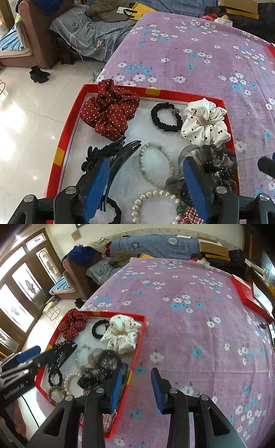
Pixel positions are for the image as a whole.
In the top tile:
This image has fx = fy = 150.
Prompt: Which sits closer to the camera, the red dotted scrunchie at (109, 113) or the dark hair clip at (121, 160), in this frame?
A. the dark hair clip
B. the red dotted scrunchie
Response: A. the dark hair clip

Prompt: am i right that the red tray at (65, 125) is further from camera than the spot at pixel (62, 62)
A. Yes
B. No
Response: B. No

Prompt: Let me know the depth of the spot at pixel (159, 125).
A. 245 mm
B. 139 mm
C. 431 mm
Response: A. 245 mm

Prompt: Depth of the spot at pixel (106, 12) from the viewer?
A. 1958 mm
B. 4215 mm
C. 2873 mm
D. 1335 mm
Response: D. 1335 mm

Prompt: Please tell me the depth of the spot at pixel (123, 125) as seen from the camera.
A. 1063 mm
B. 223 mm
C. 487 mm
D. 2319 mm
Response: B. 223 mm

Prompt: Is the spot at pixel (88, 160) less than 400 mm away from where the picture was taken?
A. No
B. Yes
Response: B. Yes

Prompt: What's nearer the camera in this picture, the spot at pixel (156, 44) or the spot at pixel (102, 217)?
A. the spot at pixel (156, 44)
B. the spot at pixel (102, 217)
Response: B. the spot at pixel (102, 217)

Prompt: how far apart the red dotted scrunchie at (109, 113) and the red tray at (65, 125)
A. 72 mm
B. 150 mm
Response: A. 72 mm

